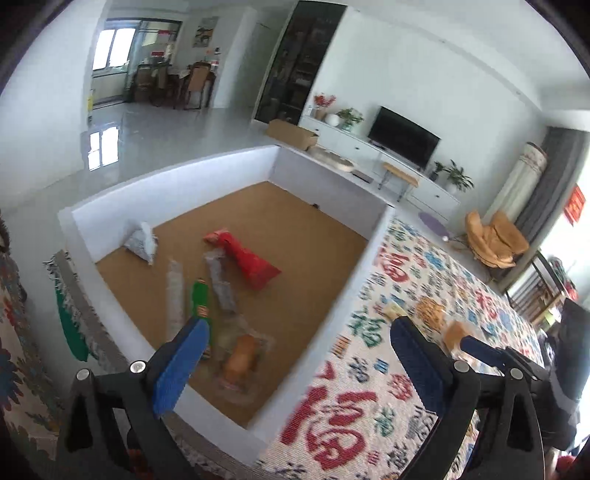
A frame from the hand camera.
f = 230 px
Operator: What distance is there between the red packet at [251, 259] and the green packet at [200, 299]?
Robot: about 8.6 cm
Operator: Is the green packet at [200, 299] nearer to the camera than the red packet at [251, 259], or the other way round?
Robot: the green packet
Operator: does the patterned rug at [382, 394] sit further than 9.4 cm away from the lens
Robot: yes
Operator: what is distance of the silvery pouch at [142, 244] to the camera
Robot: about 24.2 cm
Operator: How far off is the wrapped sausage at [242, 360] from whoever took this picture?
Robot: about 20.9 cm
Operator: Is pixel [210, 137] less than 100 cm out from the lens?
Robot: no
